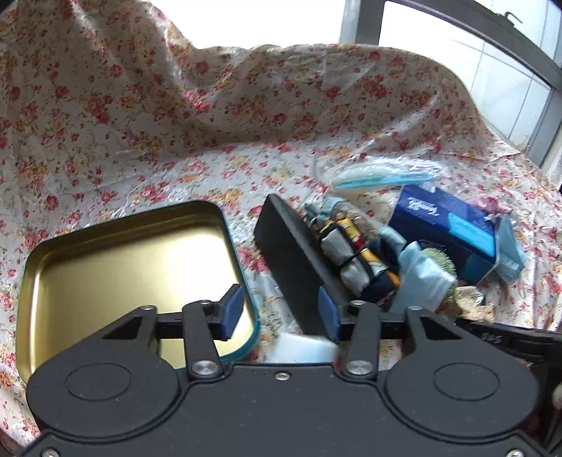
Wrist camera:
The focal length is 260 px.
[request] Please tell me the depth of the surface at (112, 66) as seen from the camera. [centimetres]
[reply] It's about 30.6 cm away.
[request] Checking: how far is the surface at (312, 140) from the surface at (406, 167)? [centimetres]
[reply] My estimate is 22.1 cm.
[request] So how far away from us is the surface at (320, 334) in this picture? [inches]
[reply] Its depth is about 8.4 in.
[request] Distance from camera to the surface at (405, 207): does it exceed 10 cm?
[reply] yes
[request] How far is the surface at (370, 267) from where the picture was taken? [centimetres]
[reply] Estimated at 22.5 cm.
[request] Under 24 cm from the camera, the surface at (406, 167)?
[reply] no
